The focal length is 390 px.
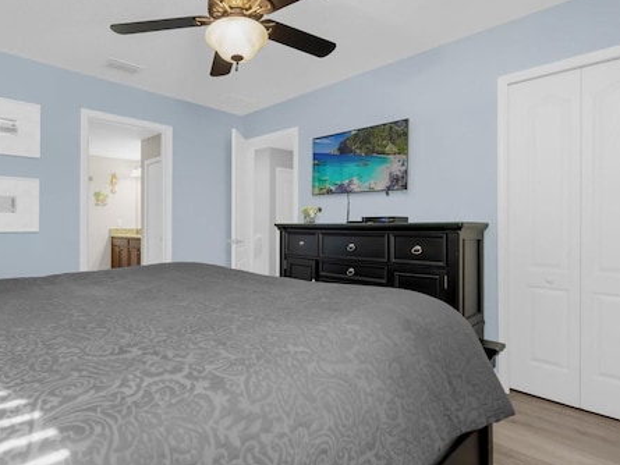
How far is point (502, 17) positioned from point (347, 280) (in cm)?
216

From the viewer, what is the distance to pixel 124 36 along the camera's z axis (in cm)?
287

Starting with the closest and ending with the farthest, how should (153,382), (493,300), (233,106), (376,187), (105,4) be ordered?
(153,382) → (105,4) → (493,300) → (376,187) → (233,106)

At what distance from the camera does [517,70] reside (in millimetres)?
2969

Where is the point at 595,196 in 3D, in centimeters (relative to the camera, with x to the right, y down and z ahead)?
(175, -22, 269)

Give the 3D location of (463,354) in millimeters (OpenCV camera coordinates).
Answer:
(482, 392, 1340)

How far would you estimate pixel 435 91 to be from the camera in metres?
3.35

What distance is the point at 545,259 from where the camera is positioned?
2.87 m

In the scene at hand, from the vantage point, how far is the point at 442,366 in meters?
1.22

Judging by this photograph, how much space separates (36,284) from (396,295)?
5.09 ft

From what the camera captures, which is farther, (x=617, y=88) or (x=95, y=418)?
(x=617, y=88)

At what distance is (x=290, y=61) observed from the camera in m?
3.49

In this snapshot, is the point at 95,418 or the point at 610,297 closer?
the point at 95,418

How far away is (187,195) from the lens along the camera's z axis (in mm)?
4331

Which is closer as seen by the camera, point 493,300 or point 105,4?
point 105,4

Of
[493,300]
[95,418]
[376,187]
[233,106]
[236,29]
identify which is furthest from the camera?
[233,106]

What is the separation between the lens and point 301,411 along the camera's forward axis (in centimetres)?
76

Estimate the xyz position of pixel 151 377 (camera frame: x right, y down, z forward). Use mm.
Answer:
(-286, 261, 678)

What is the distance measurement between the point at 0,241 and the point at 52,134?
1046 millimetres

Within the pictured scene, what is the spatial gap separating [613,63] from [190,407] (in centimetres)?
313

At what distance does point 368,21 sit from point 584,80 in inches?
56.1

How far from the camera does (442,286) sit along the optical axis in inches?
107

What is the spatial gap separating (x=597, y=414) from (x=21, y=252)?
4393 millimetres
